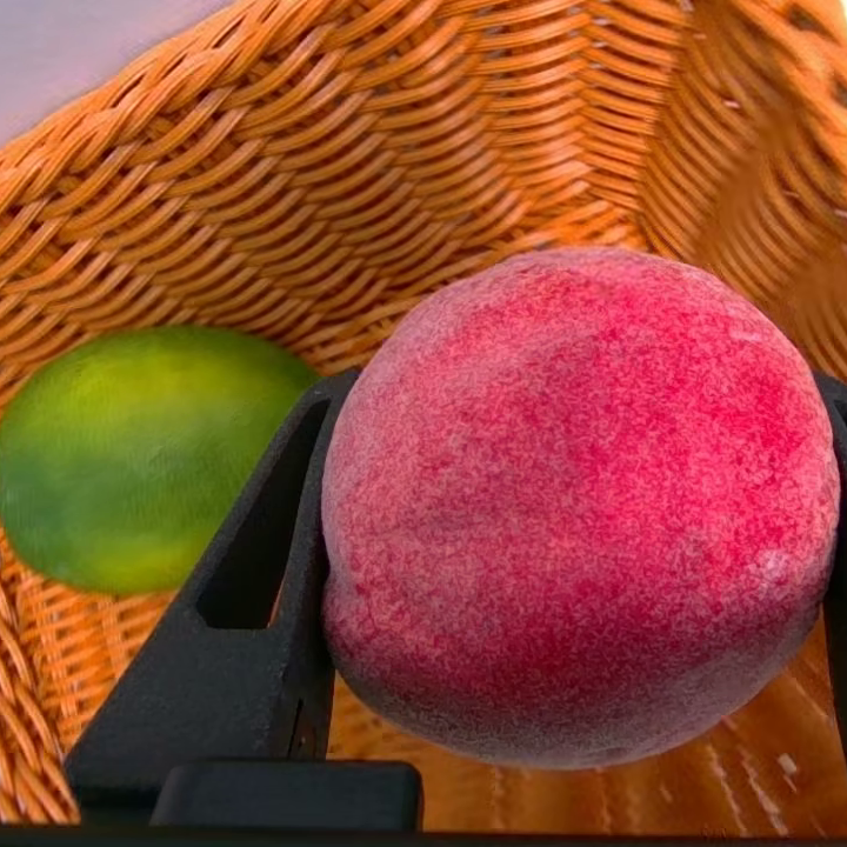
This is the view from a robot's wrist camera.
- If the robot finishes with the peach and moves on to the green citrus, is its sideways motion in the image to the left or right?
- left
- If the image is given a quarter turn counterclockwise, would the peach end up below or above the green citrus?
- above
